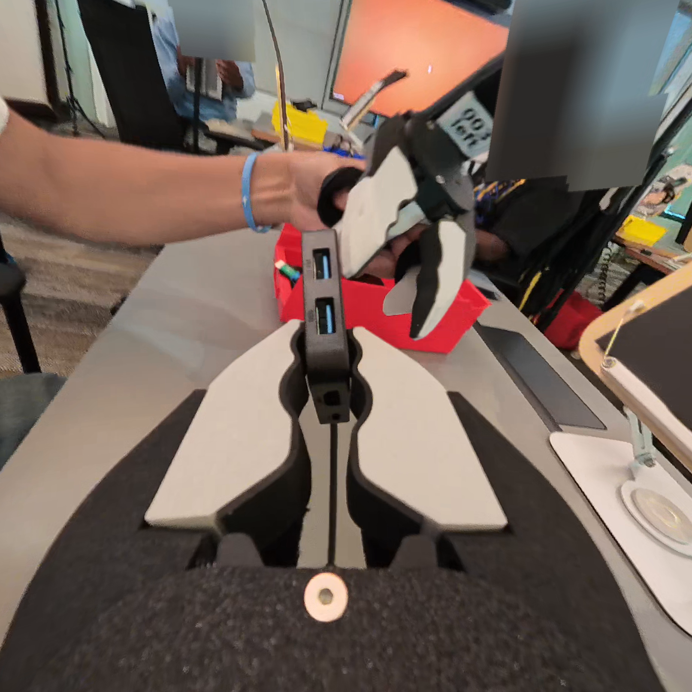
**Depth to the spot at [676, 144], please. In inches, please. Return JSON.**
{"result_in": 192.9}

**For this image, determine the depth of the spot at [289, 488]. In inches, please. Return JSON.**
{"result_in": 2.7}

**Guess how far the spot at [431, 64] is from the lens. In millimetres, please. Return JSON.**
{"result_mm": 3311}

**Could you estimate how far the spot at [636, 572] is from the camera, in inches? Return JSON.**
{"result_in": 13.2}

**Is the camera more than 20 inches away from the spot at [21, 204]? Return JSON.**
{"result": false}

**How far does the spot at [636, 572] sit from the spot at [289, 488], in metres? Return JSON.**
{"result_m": 0.437}

